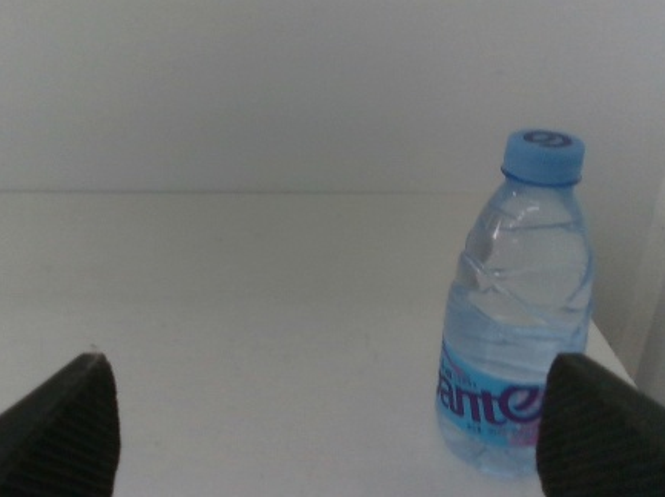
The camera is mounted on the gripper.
Estimate how much forward motion is left before the fingertips come level with the bottle.
6.5 inches
Project the fingertip-to-blue cap vector onto the approach axis: how long is it?
6.6 inches
My fingers vs the blue cap: how far apart, left to right?
3.6 inches right
